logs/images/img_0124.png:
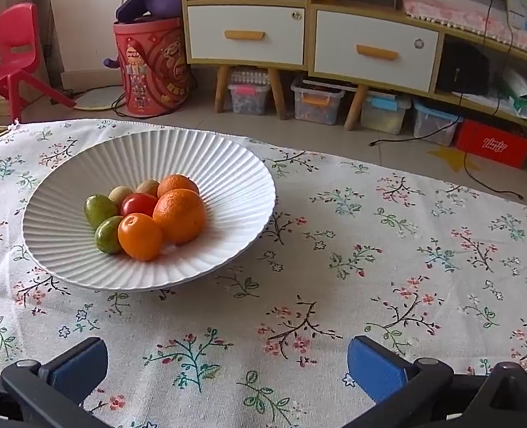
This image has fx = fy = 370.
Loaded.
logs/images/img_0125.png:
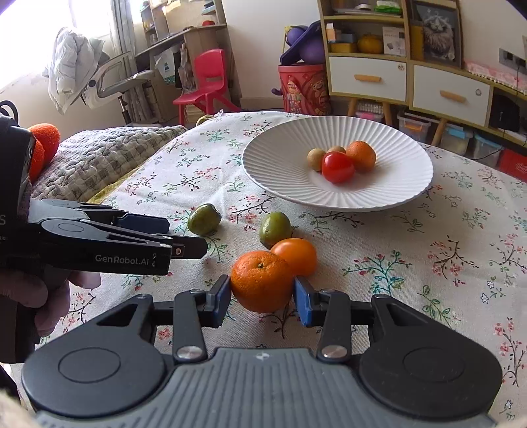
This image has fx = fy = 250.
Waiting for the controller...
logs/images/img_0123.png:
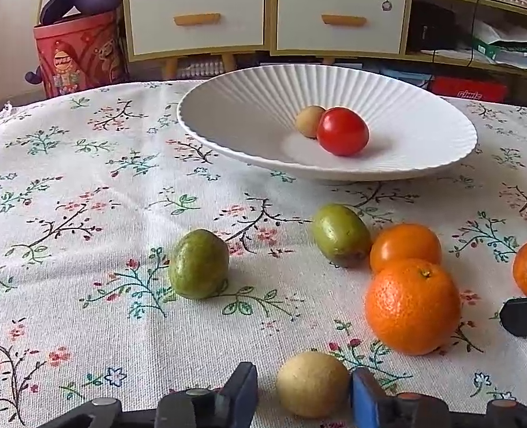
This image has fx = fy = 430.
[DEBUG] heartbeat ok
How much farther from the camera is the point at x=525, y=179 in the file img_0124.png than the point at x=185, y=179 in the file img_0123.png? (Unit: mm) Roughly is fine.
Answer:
755mm
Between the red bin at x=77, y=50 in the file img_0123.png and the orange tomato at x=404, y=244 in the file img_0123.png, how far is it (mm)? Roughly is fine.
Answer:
1134mm
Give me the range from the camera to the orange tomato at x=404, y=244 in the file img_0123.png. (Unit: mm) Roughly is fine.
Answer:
190mm
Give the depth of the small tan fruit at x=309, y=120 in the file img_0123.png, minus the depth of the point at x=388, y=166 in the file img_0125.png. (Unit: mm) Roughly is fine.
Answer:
72mm
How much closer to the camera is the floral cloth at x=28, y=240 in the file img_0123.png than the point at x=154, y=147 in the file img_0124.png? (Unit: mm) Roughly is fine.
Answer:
126mm
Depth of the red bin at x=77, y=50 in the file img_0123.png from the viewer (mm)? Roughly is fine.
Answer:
1044mm
